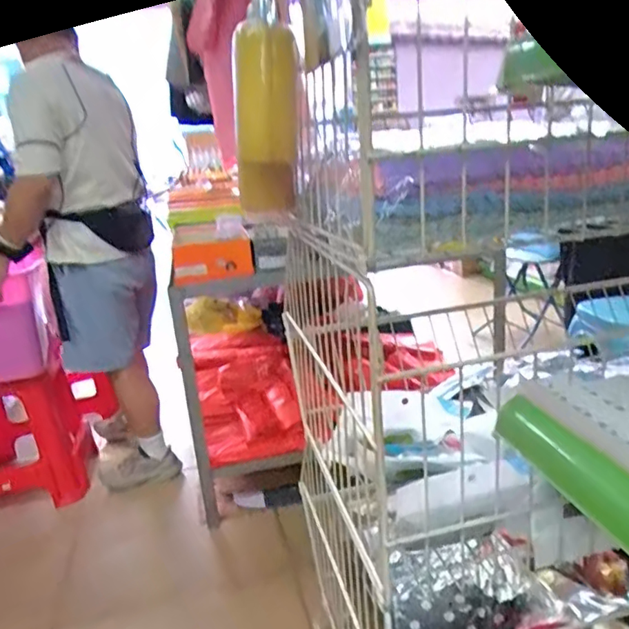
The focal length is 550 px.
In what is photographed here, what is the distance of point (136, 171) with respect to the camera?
1.722m

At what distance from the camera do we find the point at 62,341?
75.18 inches

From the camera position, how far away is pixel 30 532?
171.7 centimetres

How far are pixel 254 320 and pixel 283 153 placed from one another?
2.068 meters

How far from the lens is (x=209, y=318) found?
2.610 m

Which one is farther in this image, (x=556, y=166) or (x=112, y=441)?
(x=112, y=441)

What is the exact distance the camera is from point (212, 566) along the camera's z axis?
5.199 feet

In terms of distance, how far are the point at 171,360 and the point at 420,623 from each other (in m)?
1.563

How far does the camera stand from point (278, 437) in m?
1.711

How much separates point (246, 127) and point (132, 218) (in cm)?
127.8

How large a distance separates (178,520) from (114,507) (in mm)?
249

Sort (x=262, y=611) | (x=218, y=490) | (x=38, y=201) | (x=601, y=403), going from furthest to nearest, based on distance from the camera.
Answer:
(x=218, y=490) → (x=38, y=201) → (x=262, y=611) → (x=601, y=403)

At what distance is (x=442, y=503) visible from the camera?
0.443 m

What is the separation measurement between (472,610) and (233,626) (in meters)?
0.690

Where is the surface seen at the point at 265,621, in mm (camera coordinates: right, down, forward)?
(-106, 657, 1172)

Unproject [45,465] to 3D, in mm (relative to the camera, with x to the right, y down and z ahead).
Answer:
(-999, 559, 2028)

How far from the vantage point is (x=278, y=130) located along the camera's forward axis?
19.03 inches

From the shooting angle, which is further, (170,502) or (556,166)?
(170,502)

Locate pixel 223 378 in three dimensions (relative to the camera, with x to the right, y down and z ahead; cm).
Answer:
(-33.0, 23.3, 197.2)

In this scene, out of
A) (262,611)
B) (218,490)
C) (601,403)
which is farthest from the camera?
(218,490)

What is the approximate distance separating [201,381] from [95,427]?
56.0cm

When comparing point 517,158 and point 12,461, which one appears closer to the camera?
point 517,158

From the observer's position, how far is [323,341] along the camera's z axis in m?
0.830
